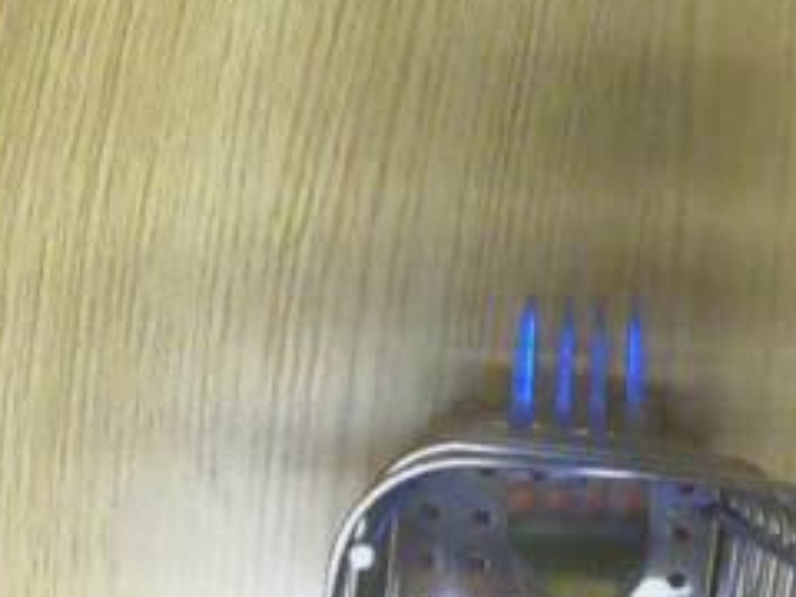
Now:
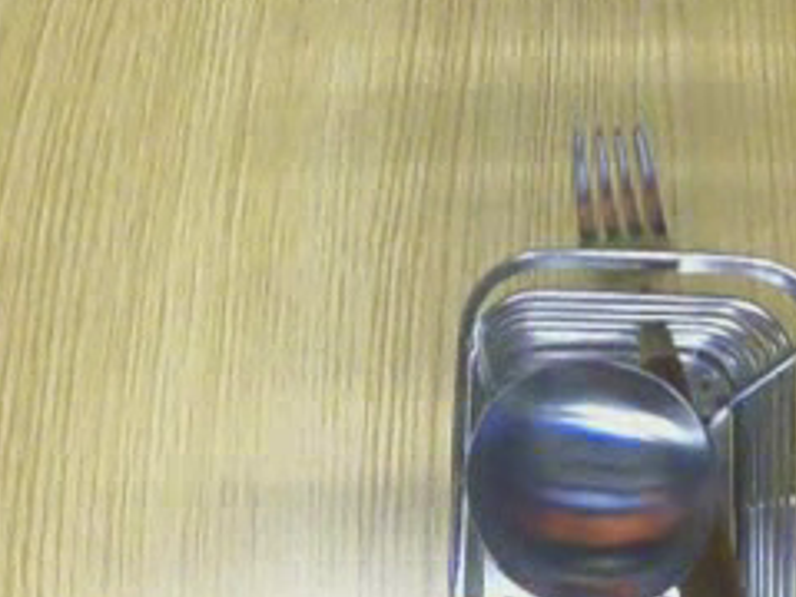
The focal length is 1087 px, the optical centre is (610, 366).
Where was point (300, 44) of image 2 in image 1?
out of view
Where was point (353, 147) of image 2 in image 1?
[261, 93]
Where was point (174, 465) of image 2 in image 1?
[16, 509]
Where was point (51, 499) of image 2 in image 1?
out of view
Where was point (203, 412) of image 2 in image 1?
[51, 446]
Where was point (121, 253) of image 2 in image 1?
out of view
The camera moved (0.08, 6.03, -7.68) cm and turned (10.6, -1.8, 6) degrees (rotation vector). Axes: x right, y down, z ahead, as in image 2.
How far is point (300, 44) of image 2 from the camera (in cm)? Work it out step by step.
Same point in image 1: out of view, so can't triangulate
Estimated depth ≈ 32.8 cm
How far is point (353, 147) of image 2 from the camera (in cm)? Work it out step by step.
Same point in image 1: (261, 93)
Lens distortion: too large to triangulate
Estimated depth ≈ 32.0 cm
